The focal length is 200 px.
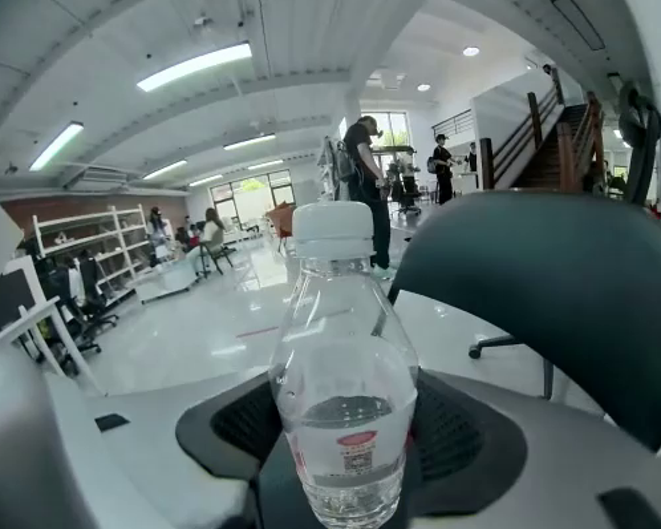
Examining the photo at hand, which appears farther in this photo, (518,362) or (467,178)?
(467,178)

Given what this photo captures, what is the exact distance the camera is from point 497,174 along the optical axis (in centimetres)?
271.4

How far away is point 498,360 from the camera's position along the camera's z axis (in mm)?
698

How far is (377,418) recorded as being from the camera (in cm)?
6.2

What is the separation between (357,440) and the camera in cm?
6.1

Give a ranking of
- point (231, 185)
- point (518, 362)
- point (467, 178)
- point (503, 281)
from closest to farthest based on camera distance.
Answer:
1. point (503, 281)
2. point (518, 362)
3. point (467, 178)
4. point (231, 185)

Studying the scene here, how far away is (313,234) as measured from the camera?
2.82 inches

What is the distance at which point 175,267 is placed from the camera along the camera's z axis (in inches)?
108.04

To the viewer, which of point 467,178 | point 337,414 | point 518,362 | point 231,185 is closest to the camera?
point 337,414

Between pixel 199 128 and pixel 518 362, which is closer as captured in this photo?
pixel 518 362

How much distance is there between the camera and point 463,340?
89.5 cm

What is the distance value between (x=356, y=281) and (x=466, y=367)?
1.022m

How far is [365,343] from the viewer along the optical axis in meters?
0.066

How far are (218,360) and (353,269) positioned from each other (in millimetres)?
1507

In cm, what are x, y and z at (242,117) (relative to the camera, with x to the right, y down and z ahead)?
(-171.6, -277.0, 319.0)

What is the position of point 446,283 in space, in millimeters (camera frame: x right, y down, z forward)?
(173, 29, 269)

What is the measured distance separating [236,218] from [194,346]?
4.137 m

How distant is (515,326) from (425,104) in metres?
5.482

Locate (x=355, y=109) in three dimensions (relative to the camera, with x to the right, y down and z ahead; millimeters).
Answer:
(388, -2755, 3031)

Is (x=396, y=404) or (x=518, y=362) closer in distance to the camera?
(x=396, y=404)

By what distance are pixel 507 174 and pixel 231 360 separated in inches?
186.42

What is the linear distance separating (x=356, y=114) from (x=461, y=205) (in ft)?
12.482

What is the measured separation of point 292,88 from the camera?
2579mm
